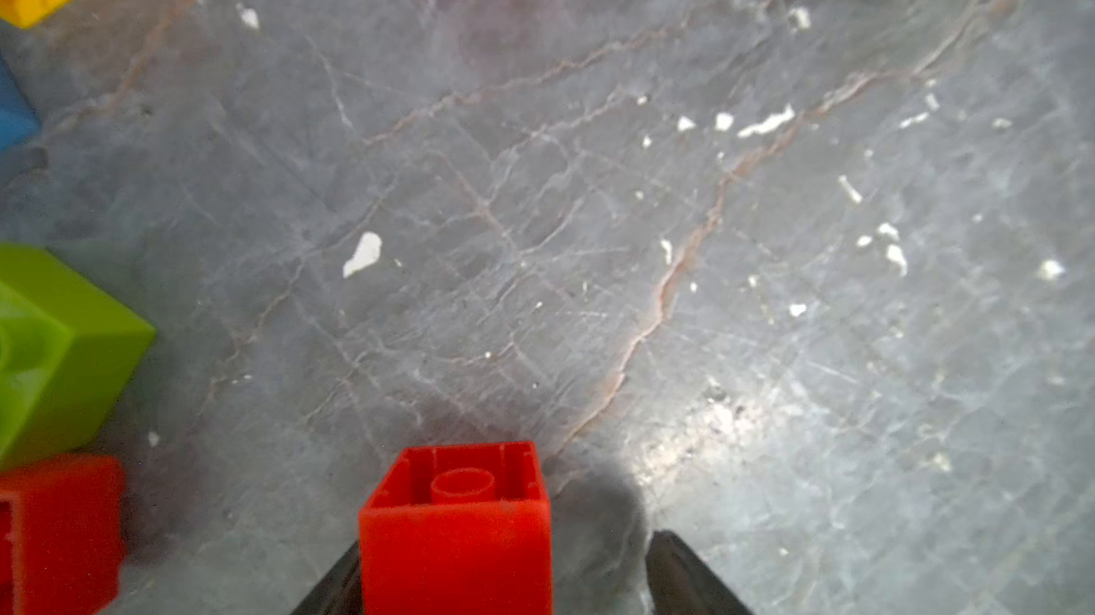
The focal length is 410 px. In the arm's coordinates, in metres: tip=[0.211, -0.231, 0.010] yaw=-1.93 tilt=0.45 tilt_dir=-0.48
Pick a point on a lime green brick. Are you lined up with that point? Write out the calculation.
Lime green brick: at (42, 346)
Spot straight below the gripper: (512, 565)
Gap right in the image ~ -0.087 m
Gap up in the image ~ 0.050 m
Image right, in the arm's axes = (cos(yaw), sin(yaw)) = (cos(-1.93), sin(-1.93)) = (-0.352, -0.936)
Image up, in the arm's axes = (-sin(yaw), cos(yaw)) = (0.936, -0.352)
Move = gap right * image right + gap up * image up = -0.087 * (-0.352, -0.936) + 0.050 * (0.936, -0.352) = (0.077, 0.064) m
Goal = tip + move = (0.211, -0.231) + (0.077, 0.064) = (0.288, -0.167) m
Distance to move = sqrt(0.077**2 + 0.064**2) = 0.100 m
Lined up (within 0.02 m)? 0.100 >= 0.02, so no
